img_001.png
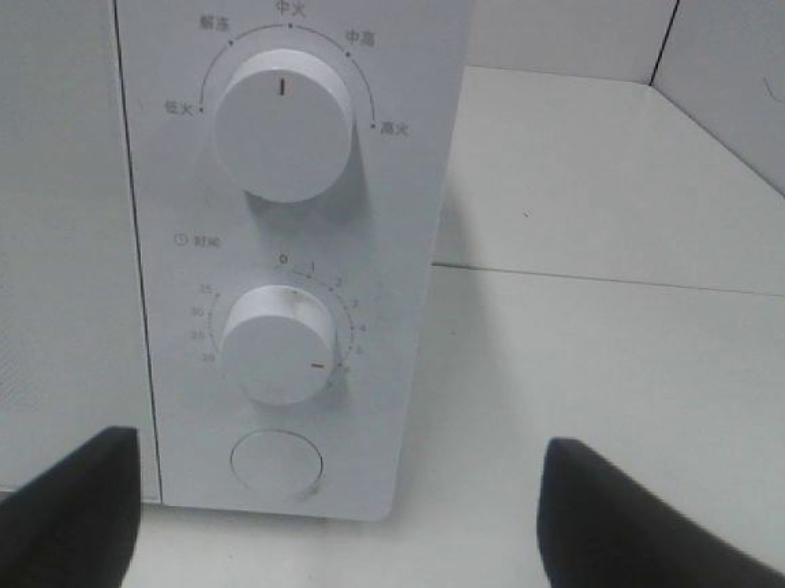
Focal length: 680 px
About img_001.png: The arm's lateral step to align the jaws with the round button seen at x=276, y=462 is 2.5 cm to the left.
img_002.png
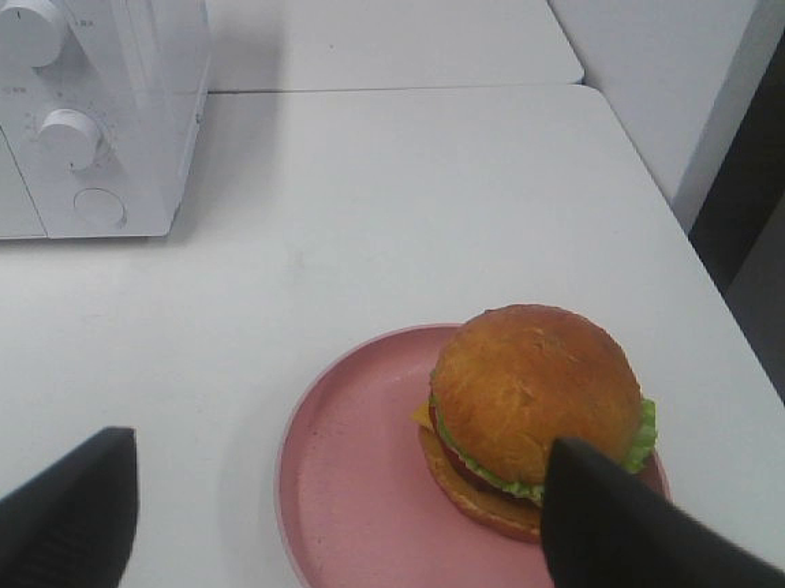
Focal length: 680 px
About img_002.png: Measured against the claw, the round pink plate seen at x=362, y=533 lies right.
